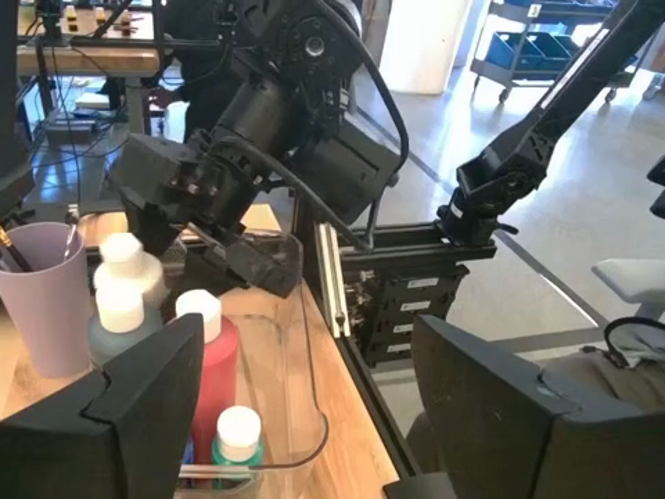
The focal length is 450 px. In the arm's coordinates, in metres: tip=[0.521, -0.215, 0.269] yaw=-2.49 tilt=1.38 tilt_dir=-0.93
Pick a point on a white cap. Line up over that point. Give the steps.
White cap: at (196, 302)
Going straight down, the gripper lands: below the image
Error right in the image ~ -0.049 m
Error up in the image ~ 0.138 m
Image right, in the arm's axes = (cos(yaw), sin(yaw)) = (cos(-2.49), sin(-2.49)) = (-0.795, -0.606)
Image up, in the arm's axes = (-sin(yaw), cos(yaw)) = (0.606, -0.795)
Move = error right * image right + error up * image up = -0.049 * (-0.795, -0.606) + 0.138 * (0.606, -0.795) = (0.123, -0.080) m
New position = tip + move = (0.521, -0.215) + (0.123, -0.080) = (0.644, -0.295) m
Length of the move = sqrt(0.123**2 + (-0.080)**2) = 0.147 m
Lined up to begin with (within 0.02 m)? 0.147 >= 0.02, so no
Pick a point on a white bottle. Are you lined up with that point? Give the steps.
White bottle: at (133, 265)
Going straight down, the gripper lands: below the image
Error right in the image ~ -0.099 m
Error up in the image ~ 0.181 m
Image right, in the arm's axes = (cos(yaw), sin(yaw)) = (cos(-2.49), sin(-2.49)) = (-0.795, -0.606)
Image up, in the arm's axes = (-sin(yaw), cos(yaw)) = (0.606, -0.795)
Move = error right * image right + error up * image up = -0.099 * (-0.795, -0.606) + 0.181 * (0.606, -0.795) = (0.188, -0.084) m
New position = tip + move = (0.521, -0.215) + (0.188, -0.084) = (0.709, -0.299) m
Length of the move = sqrt(0.188**2 + (-0.084)**2) = 0.206 m
Lined up (within 0.02 m)? 0.206 >= 0.02, so no
